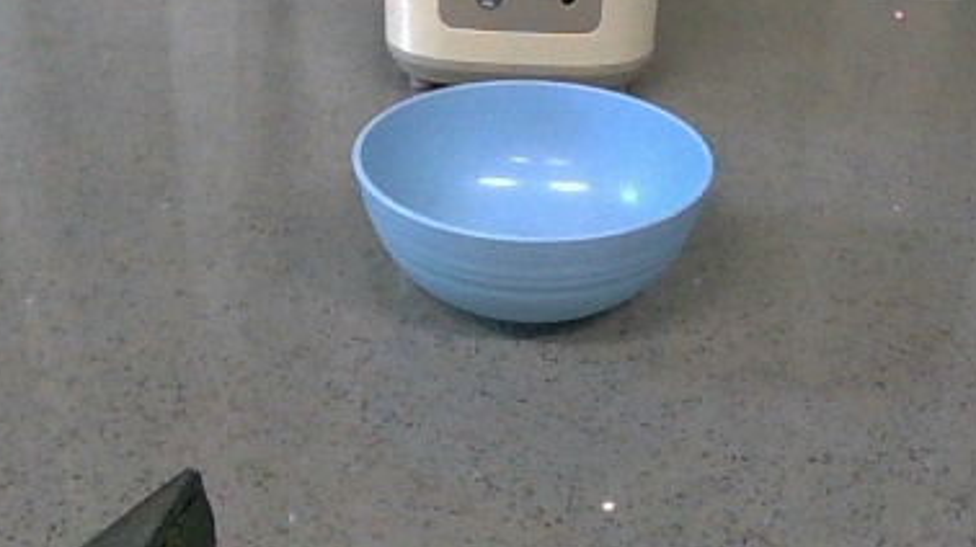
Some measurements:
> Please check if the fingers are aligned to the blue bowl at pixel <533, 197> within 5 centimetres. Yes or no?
no
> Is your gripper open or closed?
It's not possible to tell, because only one dark fingertip is in view.
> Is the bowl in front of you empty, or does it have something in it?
The bowl is empty.
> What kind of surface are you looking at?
A speckled grey, shiny stone-like surface
